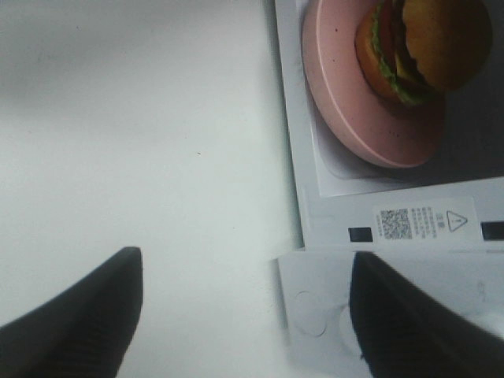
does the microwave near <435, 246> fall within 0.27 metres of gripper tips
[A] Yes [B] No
A

